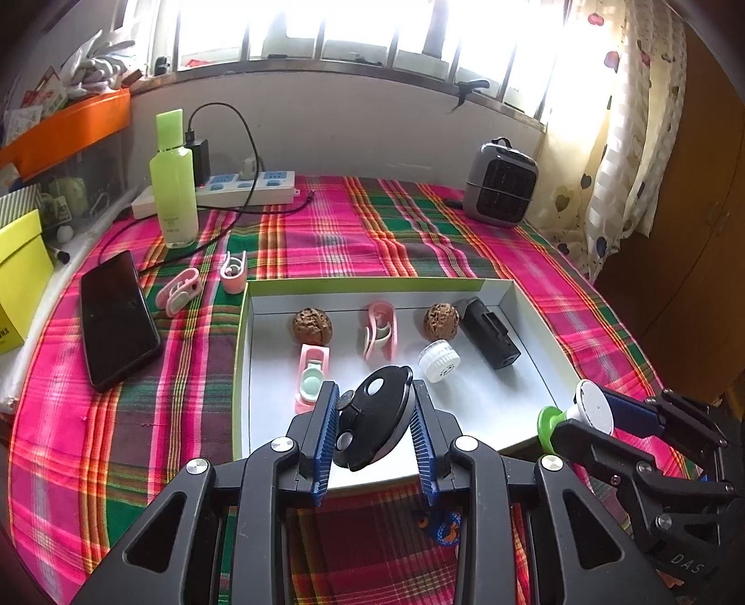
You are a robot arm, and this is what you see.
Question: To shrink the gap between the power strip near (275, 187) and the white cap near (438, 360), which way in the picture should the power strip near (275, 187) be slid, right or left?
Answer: right

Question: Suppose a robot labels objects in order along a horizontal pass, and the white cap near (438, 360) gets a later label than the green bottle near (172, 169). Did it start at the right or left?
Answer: left

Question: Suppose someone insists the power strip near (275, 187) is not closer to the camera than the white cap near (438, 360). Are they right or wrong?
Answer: right

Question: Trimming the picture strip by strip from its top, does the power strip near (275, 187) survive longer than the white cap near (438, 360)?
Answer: no

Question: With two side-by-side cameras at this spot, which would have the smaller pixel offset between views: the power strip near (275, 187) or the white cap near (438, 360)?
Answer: the power strip

